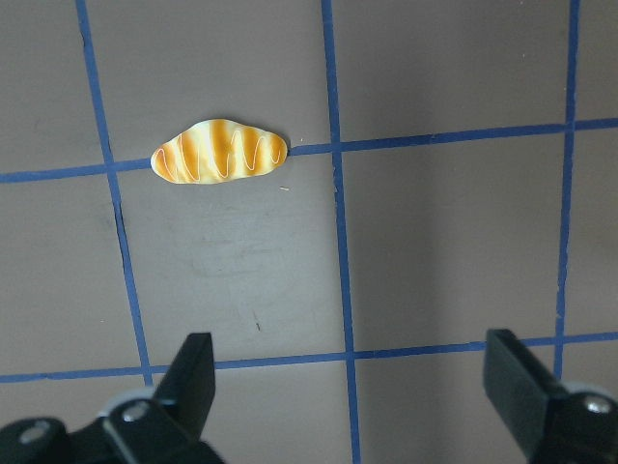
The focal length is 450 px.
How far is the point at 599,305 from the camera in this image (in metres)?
0.503

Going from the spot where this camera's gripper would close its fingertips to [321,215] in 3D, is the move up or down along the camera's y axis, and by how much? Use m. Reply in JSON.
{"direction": "up", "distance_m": 0.055}

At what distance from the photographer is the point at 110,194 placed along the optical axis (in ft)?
1.576

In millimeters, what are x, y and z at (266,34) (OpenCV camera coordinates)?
(-50, -192, 441)

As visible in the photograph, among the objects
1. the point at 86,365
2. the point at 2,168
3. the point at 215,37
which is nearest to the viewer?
the point at 215,37

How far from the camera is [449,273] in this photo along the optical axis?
0.497m

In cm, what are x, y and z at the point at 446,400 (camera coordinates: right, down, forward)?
(15.3, 20.1, 53.4)

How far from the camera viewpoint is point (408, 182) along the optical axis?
47.4 centimetres

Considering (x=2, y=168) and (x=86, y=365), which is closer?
(x=2, y=168)

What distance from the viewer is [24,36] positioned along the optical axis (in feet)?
1.457

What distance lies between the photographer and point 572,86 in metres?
0.449

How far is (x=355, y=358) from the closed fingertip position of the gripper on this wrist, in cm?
38.1

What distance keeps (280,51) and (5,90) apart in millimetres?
283

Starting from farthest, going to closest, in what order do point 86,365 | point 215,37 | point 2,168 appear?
point 86,365 > point 2,168 > point 215,37

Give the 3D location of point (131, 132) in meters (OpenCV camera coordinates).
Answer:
(-0.191, -0.100, 0.465)

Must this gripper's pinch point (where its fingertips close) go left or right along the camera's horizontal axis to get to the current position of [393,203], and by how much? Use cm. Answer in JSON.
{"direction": "right", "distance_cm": 7.0}

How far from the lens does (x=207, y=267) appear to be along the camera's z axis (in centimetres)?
49.9

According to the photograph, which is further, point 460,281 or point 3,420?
point 3,420

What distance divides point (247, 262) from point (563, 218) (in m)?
0.342

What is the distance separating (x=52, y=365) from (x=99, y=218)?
7.58 inches

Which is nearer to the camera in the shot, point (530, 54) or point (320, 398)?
point (530, 54)

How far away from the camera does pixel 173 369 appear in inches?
4.64

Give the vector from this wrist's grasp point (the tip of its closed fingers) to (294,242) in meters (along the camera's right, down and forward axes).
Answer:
(-0.036, -0.026, 0.332)

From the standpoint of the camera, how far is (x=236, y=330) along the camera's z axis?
0.516m

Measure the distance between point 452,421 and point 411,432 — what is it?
0.164 feet

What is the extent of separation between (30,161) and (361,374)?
1.412ft

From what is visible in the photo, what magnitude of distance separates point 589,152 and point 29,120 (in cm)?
57.7
